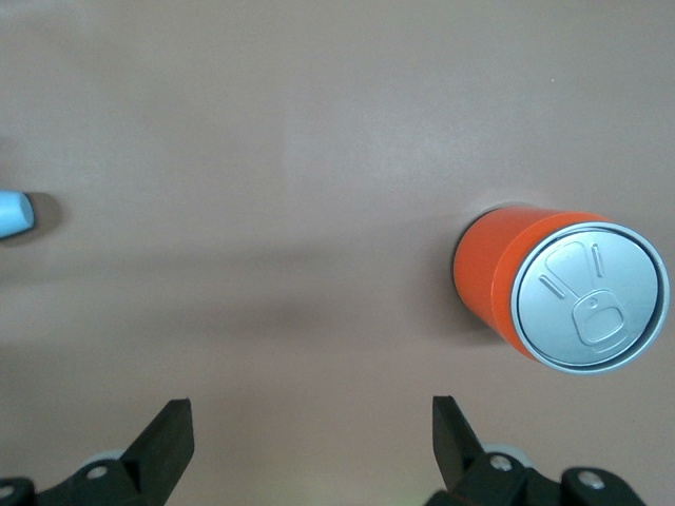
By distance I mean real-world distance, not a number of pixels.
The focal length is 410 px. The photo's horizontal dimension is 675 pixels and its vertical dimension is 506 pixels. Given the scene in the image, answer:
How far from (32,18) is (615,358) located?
0.879 meters

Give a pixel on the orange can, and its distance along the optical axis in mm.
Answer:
[559,288], 420 mm

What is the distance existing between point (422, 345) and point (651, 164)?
0.433 meters

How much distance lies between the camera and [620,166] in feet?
1.964

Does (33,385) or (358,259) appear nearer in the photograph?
(358,259)

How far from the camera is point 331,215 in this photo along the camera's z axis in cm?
61.9

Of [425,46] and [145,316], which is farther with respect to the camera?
[145,316]

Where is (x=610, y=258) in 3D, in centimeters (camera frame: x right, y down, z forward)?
(27.7, 0.4, 41.5)

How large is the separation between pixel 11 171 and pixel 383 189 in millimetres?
567

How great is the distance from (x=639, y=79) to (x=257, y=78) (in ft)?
1.802

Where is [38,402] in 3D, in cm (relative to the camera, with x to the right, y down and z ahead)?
(-50.4, 24.7, 67.5)

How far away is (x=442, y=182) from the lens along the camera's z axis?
0.608 metres

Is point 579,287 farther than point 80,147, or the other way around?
point 80,147

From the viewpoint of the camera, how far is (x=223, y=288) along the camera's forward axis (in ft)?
2.097

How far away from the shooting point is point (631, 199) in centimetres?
60.6

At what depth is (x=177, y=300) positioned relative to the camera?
2.111 feet

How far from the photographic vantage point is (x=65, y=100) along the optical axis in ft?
1.966

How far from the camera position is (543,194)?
1.993 feet
